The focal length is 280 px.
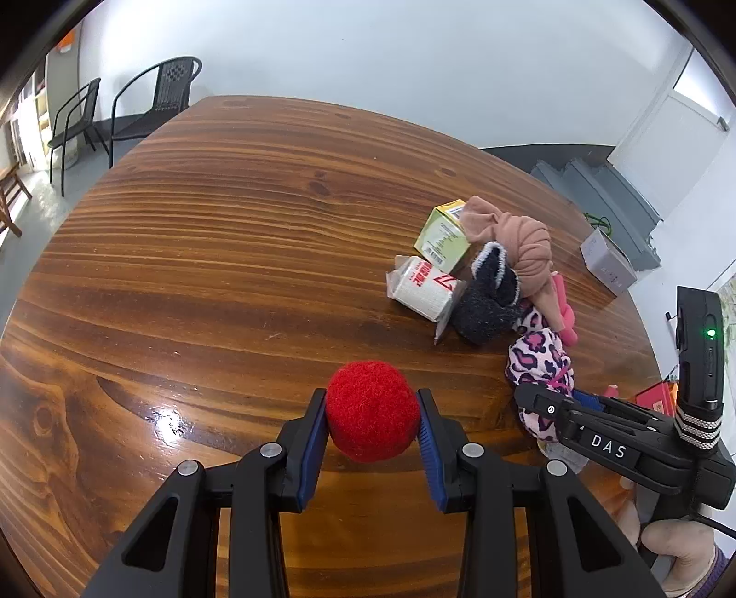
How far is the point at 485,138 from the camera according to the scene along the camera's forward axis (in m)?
1.411

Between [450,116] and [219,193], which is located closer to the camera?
[219,193]

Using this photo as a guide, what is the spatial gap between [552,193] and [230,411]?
2.502 ft

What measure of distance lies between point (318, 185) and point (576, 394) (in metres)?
0.319

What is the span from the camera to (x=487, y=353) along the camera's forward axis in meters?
0.223

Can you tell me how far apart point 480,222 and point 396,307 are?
10.1 cm

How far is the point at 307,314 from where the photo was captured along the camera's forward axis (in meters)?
0.196

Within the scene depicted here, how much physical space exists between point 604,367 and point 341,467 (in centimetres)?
34.1

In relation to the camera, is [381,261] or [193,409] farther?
[381,261]

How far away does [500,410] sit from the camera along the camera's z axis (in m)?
0.198

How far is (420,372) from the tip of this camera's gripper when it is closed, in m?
0.075

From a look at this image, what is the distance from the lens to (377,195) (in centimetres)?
29.5

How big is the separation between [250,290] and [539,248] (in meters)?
0.219

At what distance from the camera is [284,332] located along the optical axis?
18.4cm

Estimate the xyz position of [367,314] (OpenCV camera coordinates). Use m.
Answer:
(-0.004, -0.007, 0.210)

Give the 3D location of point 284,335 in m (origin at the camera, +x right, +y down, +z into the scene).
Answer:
(-0.059, 0.008, 0.183)

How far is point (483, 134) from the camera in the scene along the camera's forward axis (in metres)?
1.391

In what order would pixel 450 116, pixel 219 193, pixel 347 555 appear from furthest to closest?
pixel 450 116
pixel 219 193
pixel 347 555

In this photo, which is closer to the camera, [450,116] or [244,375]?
[244,375]

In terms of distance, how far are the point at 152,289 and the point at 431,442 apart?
21.4 centimetres

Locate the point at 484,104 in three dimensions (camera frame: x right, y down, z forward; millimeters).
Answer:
(670, -1308, 1215)

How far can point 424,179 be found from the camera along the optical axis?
0.348 metres

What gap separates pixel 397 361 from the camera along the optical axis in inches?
7.74

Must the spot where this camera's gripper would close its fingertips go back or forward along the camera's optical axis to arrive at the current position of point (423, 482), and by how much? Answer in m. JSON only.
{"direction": "forward", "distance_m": 0.026}

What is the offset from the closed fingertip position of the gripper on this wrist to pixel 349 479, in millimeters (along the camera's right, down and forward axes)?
(-13, 56, 17)

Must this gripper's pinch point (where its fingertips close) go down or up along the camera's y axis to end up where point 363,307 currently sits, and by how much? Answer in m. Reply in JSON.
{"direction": "up", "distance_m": 0.047}

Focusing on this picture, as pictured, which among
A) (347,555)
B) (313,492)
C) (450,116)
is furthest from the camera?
(450,116)
